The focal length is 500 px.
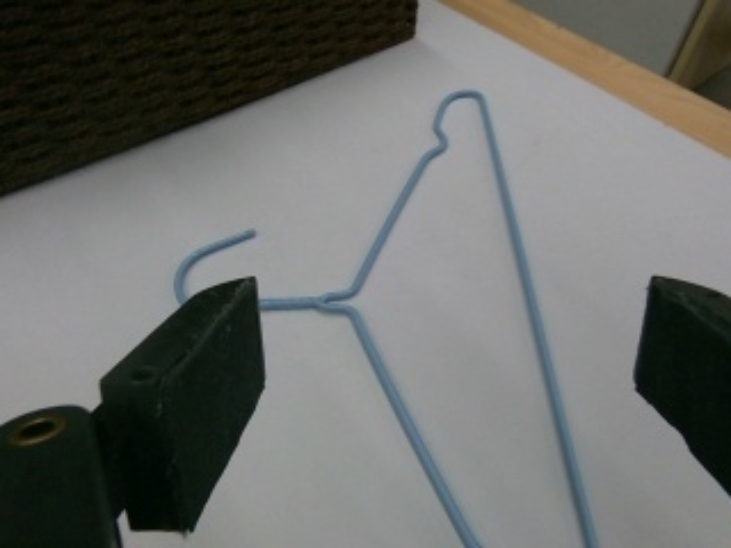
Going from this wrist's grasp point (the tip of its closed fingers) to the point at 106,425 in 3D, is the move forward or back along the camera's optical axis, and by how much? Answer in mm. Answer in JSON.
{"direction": "back", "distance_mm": 42}

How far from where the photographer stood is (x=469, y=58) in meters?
0.422

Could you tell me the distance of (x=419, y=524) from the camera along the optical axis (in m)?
0.203

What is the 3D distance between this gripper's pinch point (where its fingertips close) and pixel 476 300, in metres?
0.164

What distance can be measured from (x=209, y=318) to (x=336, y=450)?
157 millimetres

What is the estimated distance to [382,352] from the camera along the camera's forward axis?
252 millimetres

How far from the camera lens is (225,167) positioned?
34.3 cm

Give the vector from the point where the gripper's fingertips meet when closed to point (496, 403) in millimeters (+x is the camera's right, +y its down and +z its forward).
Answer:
(45, 55, 122)

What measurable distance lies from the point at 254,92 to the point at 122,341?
0.687ft

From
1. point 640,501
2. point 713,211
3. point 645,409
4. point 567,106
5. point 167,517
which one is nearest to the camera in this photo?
point 167,517

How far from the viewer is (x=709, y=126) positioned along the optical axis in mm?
386

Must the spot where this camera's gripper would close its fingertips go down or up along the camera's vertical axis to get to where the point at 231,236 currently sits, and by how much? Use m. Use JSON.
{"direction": "up", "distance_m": 0.029}

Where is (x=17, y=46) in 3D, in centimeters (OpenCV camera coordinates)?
(-18.8, -12.3, 28.4)

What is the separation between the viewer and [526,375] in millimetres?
241

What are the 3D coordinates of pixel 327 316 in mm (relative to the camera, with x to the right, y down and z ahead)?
(-19, 22, 267)

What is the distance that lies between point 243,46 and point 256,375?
317 mm

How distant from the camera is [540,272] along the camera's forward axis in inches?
10.98

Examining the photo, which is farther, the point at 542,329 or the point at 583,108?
the point at 583,108

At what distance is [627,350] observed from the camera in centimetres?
24.6

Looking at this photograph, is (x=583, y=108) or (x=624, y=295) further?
(x=583, y=108)

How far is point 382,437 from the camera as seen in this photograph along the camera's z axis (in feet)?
0.741

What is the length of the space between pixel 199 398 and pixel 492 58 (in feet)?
1.390

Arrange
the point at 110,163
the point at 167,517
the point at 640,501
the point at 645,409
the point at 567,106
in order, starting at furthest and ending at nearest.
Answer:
1. the point at 567,106
2. the point at 110,163
3. the point at 645,409
4. the point at 640,501
5. the point at 167,517

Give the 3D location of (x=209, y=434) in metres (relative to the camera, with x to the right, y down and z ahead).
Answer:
(-0.024, 0.025, 0.079)

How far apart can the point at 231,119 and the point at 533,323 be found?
261mm

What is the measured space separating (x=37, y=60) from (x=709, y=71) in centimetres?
169.1

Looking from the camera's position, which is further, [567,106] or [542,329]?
[567,106]
